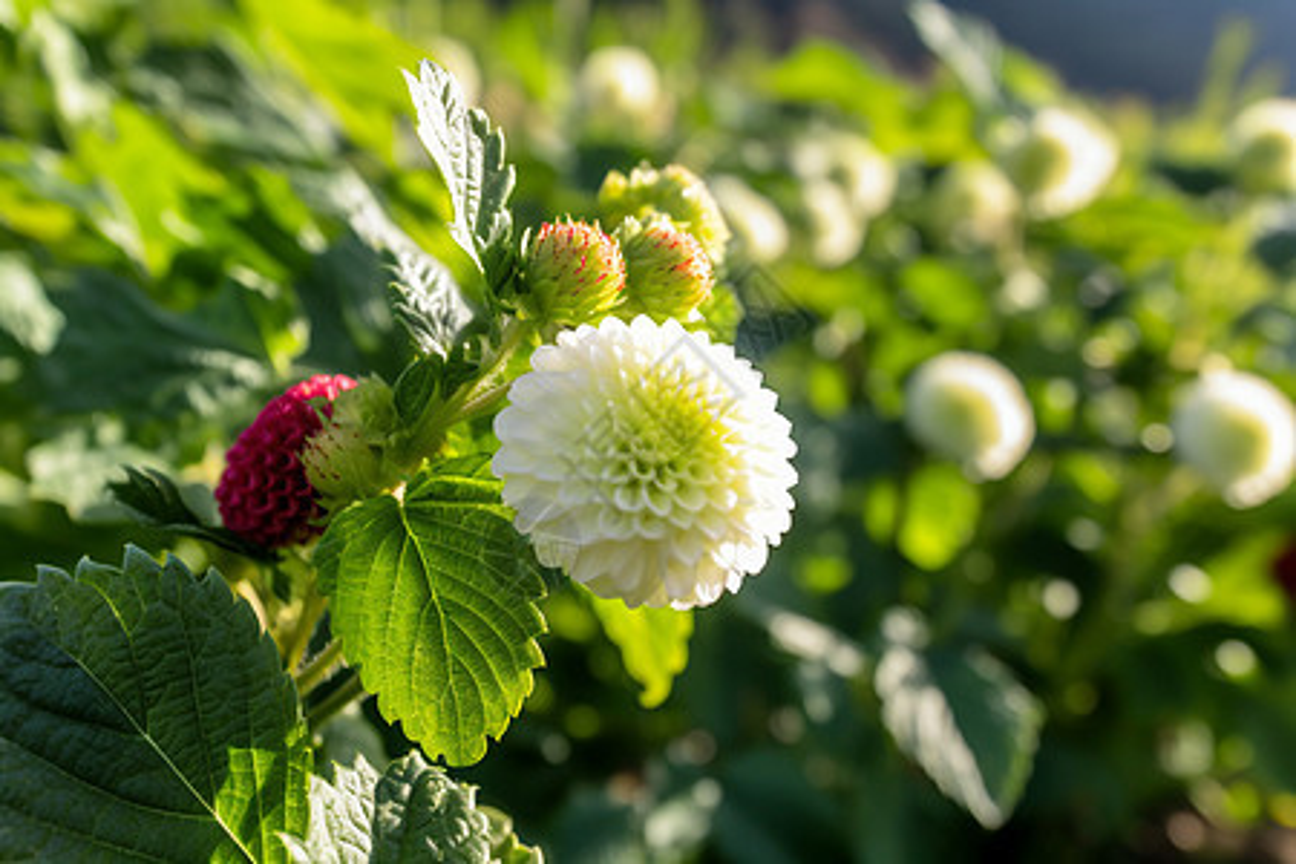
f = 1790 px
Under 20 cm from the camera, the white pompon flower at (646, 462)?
no
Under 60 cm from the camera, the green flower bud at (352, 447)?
yes
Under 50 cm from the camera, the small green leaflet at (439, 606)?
yes
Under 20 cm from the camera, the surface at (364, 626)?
no
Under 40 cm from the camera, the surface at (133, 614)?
yes
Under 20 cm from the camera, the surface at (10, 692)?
no
